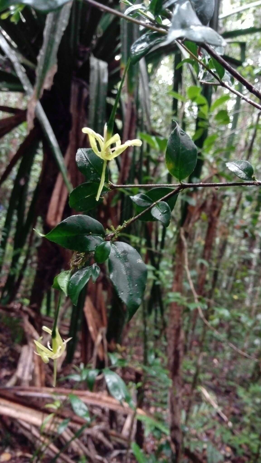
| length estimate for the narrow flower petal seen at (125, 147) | 2.8 cm |
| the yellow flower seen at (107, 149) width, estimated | 4.0 cm |
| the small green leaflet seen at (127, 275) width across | 3.0 cm |
